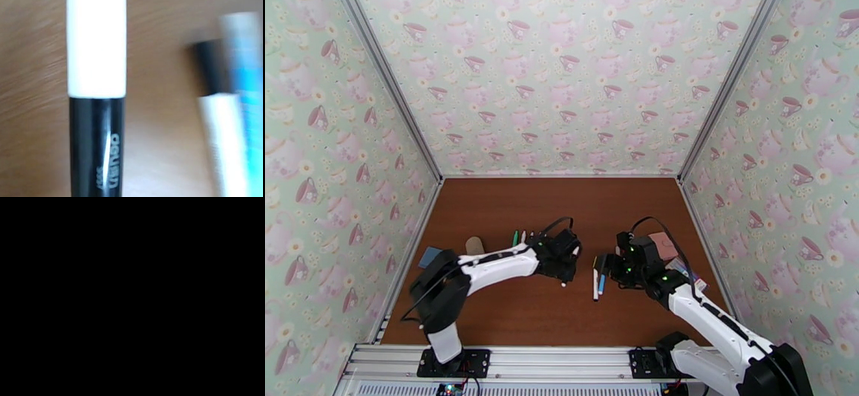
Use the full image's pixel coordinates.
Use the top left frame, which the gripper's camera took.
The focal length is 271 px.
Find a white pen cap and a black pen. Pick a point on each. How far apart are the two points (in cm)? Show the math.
White pen cap: at (96, 37), depth ≈ 6.0 cm
Black pen: at (96, 177), depth ≈ 6.8 cm
Offset in the image plane ≈ 3.3 cm
Depth offset = 6.8 - 6.0 = 0.8 cm
Total distance = √(offset in the image plane² + depth offset²) = √(3.3² + 0.8²) = 3.4 cm
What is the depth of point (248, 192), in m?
0.150
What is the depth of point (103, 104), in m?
0.064
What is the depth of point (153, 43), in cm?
13.3
